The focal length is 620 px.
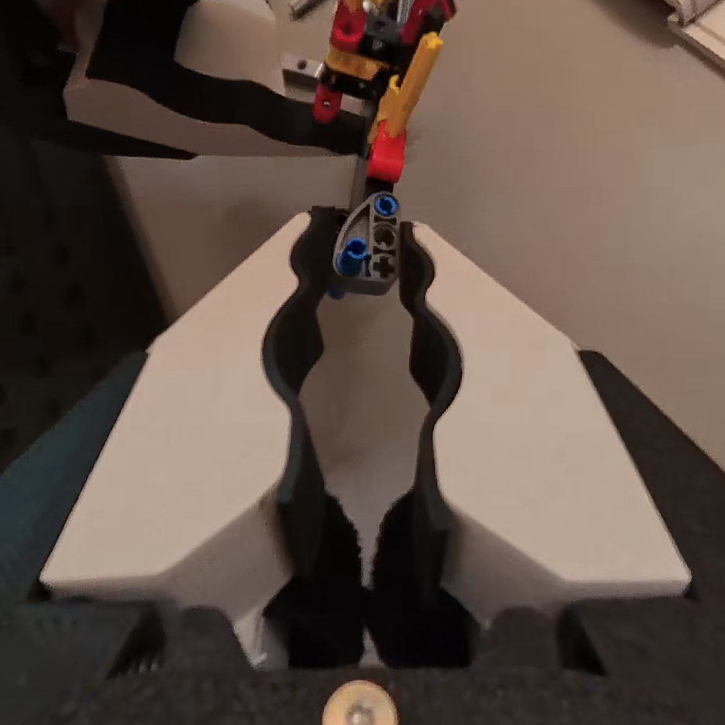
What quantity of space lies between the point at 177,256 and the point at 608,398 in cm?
23.5

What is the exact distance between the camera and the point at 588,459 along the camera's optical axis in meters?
0.079

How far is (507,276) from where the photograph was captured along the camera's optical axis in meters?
0.237

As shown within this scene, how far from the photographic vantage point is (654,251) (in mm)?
223

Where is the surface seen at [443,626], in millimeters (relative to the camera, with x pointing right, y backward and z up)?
(27, -216, -85)

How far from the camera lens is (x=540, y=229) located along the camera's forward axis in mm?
237

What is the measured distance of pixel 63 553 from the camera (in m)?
0.070

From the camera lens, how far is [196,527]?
0.072 m

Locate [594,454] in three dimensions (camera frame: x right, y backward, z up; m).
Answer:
(0.029, -0.079, -0.011)

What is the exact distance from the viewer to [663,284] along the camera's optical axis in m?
0.219

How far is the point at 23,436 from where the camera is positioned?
25.8 centimetres

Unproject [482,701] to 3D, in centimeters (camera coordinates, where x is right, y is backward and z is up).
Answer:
(1.0, -5.4, -2.7)

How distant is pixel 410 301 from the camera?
128mm

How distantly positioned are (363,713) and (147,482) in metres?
0.037
